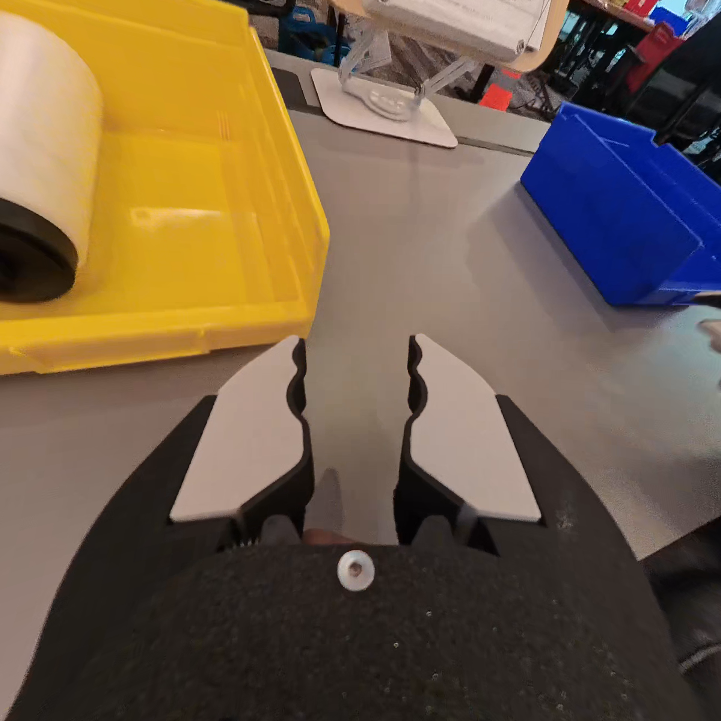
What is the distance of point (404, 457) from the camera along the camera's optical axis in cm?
7.3

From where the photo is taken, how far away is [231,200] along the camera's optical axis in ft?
0.94

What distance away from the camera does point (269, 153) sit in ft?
0.75

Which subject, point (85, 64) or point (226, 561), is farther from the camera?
point (85, 64)

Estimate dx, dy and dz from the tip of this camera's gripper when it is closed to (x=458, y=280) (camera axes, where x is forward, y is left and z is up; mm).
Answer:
(185, -108, 77)

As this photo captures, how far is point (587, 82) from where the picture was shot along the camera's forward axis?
255.1 cm

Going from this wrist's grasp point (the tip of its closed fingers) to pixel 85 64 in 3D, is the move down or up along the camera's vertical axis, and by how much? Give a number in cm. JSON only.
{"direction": "up", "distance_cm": 22.8}

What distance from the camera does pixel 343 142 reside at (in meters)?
0.40

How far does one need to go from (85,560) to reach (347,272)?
26.6 centimetres

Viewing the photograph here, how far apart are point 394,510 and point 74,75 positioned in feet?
1.28

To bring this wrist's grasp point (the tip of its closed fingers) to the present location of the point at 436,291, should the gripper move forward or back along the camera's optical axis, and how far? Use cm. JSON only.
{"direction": "forward", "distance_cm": 16.7}

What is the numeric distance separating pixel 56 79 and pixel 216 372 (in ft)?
0.76

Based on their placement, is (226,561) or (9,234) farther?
(9,234)

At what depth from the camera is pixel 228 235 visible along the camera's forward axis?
0.871 ft

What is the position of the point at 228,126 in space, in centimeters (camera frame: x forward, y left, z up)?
(31.8, 13.9, 24.6)

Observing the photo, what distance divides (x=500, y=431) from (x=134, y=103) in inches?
16.21

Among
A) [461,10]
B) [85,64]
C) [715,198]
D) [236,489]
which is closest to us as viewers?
[236,489]

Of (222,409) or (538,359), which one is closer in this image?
(222,409)

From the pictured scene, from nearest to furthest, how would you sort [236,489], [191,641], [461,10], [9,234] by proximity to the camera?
[191,641] → [236,489] → [9,234] → [461,10]

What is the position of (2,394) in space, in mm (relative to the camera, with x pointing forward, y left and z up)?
(167, 198, -19)

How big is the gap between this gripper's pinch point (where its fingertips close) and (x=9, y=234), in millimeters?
182

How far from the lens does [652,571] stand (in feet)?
0.78

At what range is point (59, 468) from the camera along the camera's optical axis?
0.520ft

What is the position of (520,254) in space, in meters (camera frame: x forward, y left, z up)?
(0.390, -0.206, 0.136)

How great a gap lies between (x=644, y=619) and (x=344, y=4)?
0.48m

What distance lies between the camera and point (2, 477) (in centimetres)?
15.1

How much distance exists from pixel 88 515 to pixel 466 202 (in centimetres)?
48.7
